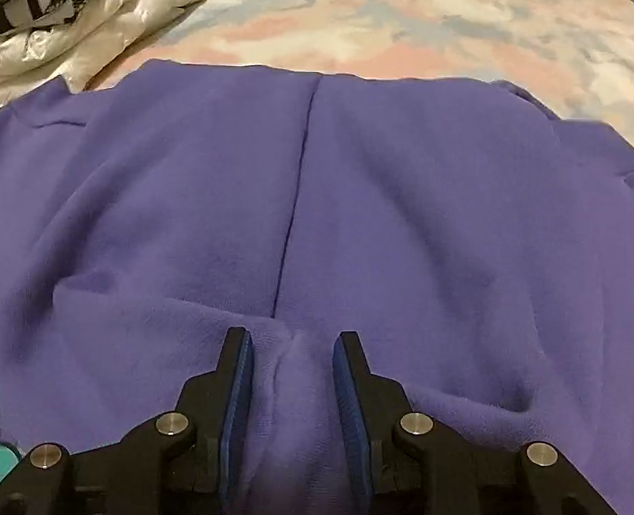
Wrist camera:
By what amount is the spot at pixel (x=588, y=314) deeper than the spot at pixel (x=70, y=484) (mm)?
72
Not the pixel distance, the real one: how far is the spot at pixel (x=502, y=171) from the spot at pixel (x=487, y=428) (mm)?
112
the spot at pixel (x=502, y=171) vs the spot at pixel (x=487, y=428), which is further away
spot at pixel (x=502, y=171)
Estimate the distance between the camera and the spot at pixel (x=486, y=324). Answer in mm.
134
